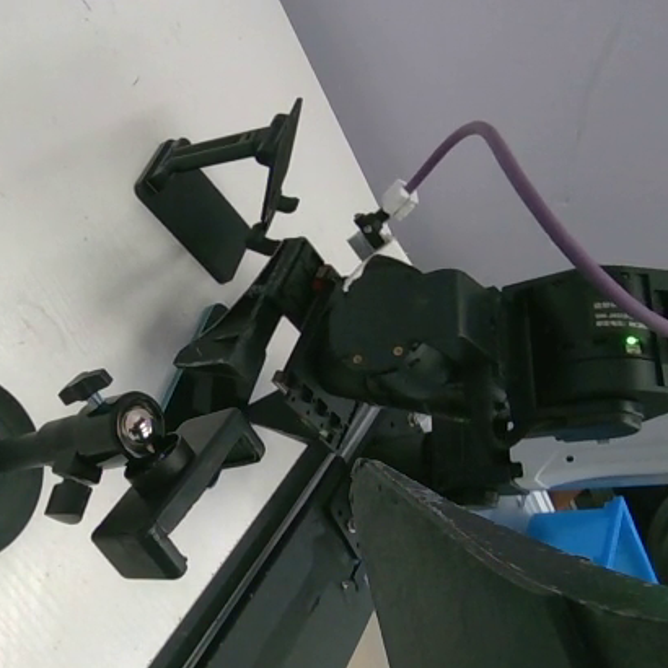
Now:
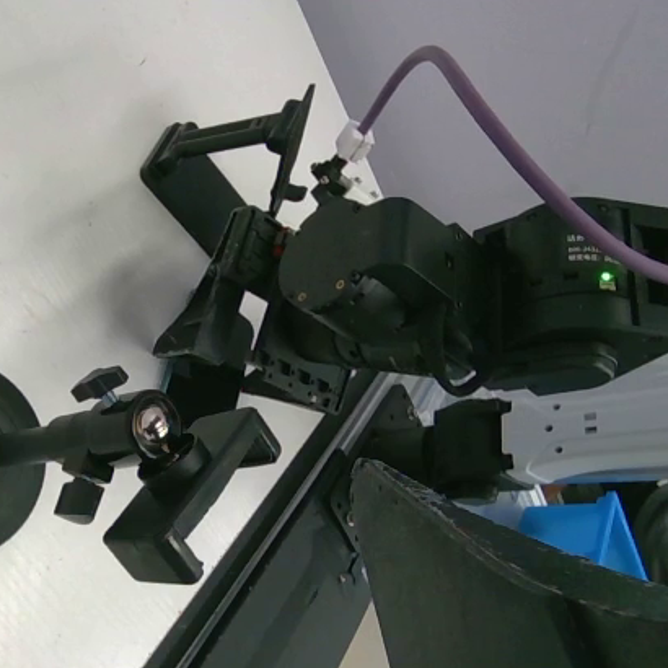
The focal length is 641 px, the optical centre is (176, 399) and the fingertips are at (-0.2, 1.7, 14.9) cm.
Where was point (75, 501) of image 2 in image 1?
[64, 501]
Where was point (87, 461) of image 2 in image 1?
[75, 463]
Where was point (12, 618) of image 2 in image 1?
[12, 624]
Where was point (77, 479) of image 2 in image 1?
[66, 480]
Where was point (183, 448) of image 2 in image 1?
[167, 448]
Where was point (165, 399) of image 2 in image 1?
[149, 401]
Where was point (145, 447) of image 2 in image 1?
[130, 447]
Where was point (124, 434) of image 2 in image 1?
[110, 435]
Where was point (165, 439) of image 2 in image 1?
[149, 439]
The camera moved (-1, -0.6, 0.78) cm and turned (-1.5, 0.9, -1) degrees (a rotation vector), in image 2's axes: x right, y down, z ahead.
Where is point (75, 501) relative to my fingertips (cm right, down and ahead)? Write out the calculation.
Match in image 1: (64, 501)
Lens distortion: small
Corrected for the turn = (64, 501) rotated by (1.5, -0.9, 1) degrees = (52, 482)
Parallax in x = 52 - 75 = -23 px
Pixels from centre = 52 - 176 = -124 px
Depth = (focal length · move right - pixels from centre · move ahead) / parallax = (641 · (-1) - (-124) · 0.78) / (-23) = (-641 - (-96.72)) / (-23) = -544.28 / (-23) = 23.7 cm
Right of the camera = (x - centre x) · depth / focal length = (75 - 176) · 23.7 / 641 = -3.7 cm
Down from the camera = (y - centre y) · depth / focal length = (501 - 399) · 23.7 / 641 = 3.8 cm
Offset = (right, down, depth) - fingertips = (-3.7, 3.8, 23.7) - (-0.2, 1.7, 14.9) = (-3.5, 2.1, 8.8) cm
Would closing now pinch that exact spot? no
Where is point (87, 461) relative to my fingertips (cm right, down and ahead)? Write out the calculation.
Match in image 1: (75, 463)
Lens distortion: small
Corrected for the turn = (75, 463) rotated by (1.5, -0.9, 1) degrees = (64, 444)
Parallax in x = 64 - 87 = -23 px
Pixels from centre = 64 - 176 = -112 px
Depth = (focal length · move right - pixels from centre · move ahead) / parallax = (641 · (-1) - (-112) · 0.78) / (-23) = (-641 - (-87.36)) / (-23) = -553.64 / (-23) = 24.1 cm
Right of the camera = (x - centre x) · depth / focal length = (87 - 176) · 24.1 / 641 = -3.3 cm
Down from the camera = (y - centre y) · depth / focal length = (461 - 399) · 24.1 / 641 = 2.3 cm
Offset = (right, down, depth) - fingertips = (-3.3, 2.3, 24.1) - (-0.2, 1.7, 14.9) = (-3.1, 0.6, 9.2) cm
Would closing now pinch that exact spot? no
